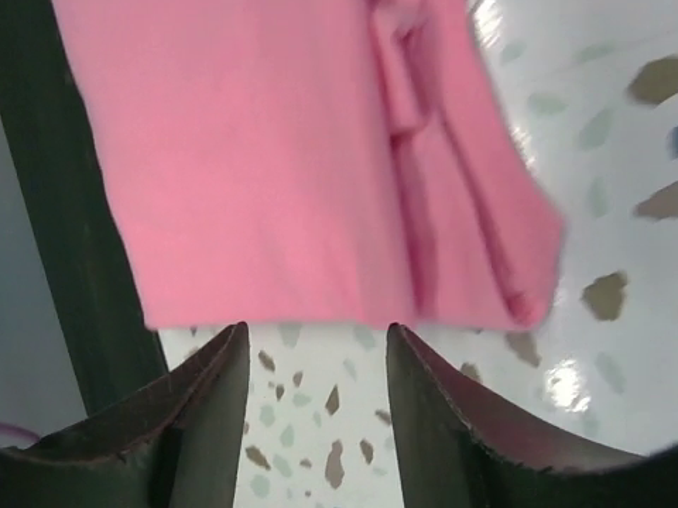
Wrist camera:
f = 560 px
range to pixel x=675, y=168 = 19.2 cm
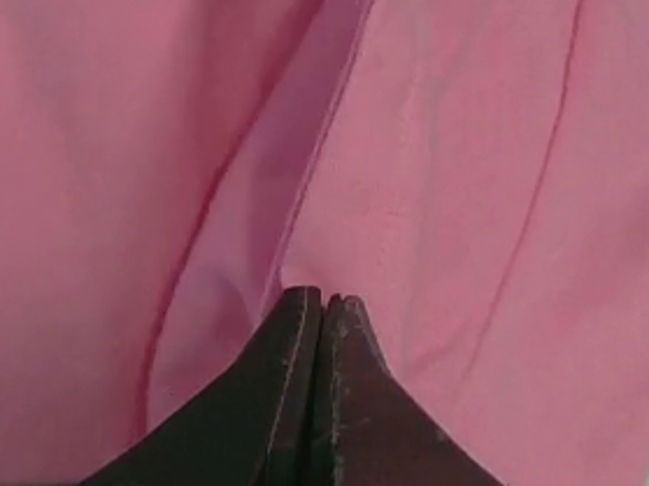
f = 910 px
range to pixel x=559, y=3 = 26.8 cm
